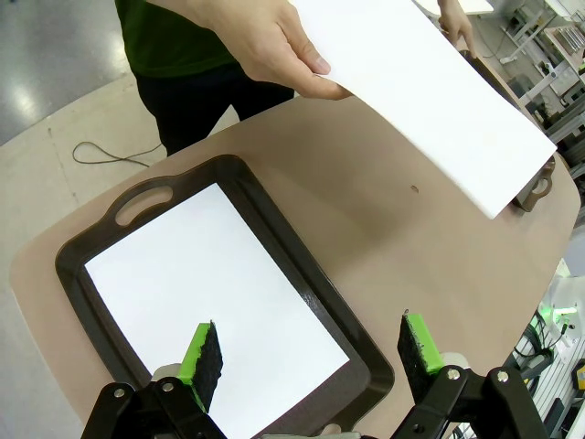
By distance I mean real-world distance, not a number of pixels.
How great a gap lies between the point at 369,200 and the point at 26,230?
1400 mm

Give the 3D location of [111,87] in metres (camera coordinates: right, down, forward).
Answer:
(-0.912, -0.689, 1.398)

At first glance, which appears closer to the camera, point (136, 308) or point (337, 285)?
point (136, 308)

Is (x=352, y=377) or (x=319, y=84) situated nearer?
(x=319, y=84)

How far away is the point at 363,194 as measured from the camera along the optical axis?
0.501 m

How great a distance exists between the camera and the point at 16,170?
3.789 feet

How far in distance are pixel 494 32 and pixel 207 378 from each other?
3.963m

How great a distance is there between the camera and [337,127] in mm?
530

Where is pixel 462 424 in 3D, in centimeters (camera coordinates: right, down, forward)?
(37.8, 44.3, 56.9)

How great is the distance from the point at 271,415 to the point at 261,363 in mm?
69

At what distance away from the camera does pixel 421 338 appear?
12.5 centimetres

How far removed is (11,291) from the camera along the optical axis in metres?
1.014

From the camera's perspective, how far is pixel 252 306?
1.317 feet

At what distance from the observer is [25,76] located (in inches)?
50.83

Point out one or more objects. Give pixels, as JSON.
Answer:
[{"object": "held sheet", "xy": [430, 91]}]

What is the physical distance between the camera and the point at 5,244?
3.446 feet

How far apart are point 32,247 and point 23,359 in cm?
108.6

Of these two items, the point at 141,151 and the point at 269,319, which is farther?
the point at 141,151
